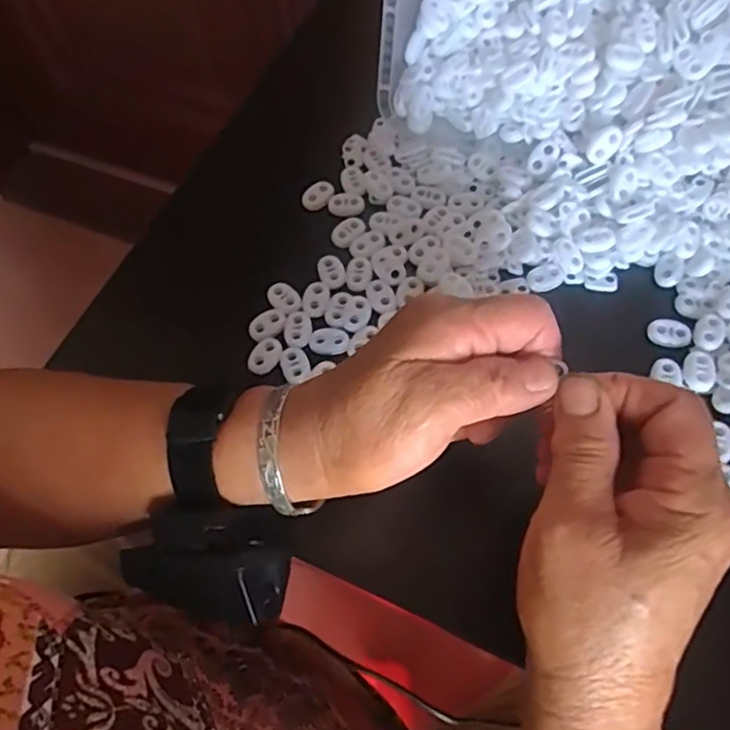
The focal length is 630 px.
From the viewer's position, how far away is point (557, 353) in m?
0.247

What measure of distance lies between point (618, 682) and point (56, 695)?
18.0 cm

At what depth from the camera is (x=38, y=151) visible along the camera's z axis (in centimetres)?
144.7

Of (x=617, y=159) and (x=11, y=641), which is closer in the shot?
(x=11, y=641)

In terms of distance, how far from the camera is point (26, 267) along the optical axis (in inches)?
59.04

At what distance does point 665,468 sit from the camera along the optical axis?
0.707 ft

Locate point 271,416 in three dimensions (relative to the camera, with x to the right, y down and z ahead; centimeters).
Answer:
(-3.7, 2.1, 25.3)

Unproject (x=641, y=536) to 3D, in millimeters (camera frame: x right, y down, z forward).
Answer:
(91, 56, 207)

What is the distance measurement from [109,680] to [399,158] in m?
0.329

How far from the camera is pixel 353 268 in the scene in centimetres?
37.5

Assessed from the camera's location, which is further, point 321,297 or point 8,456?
point 321,297

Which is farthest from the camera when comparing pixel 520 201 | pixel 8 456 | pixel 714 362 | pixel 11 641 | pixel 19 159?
pixel 19 159

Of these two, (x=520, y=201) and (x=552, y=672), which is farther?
(x=520, y=201)

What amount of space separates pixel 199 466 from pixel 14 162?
1.540 meters

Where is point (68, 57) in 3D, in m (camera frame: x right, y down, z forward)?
(-0.638, -0.661, 1.359)

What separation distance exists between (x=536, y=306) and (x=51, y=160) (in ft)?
5.100

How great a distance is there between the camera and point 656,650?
8.04 inches

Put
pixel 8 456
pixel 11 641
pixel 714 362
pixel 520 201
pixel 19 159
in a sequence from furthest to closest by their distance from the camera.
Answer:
pixel 19 159 → pixel 520 201 → pixel 714 362 → pixel 8 456 → pixel 11 641

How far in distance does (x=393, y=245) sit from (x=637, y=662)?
0.833 feet

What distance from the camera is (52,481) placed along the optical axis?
0.274m

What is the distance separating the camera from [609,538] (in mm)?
206

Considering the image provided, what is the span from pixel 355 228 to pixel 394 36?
112 mm

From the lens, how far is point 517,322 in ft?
0.781
